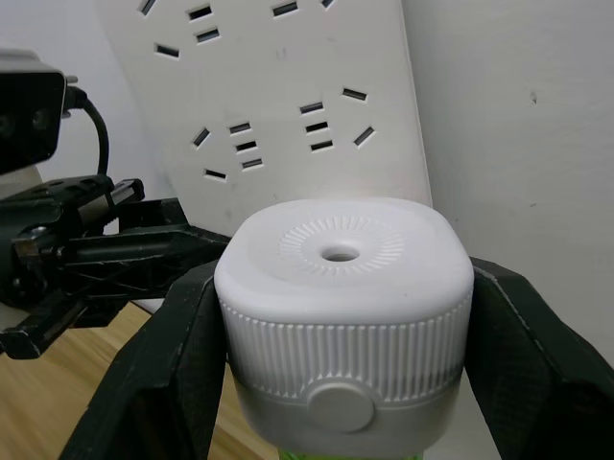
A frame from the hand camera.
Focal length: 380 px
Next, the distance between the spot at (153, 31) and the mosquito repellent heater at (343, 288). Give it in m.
Roughly 0.092 meters.

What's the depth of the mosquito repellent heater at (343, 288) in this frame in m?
The camera is 0.069 meters from the mosquito repellent heater at (343, 288).

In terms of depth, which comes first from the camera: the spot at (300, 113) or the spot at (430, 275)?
That's the spot at (430, 275).

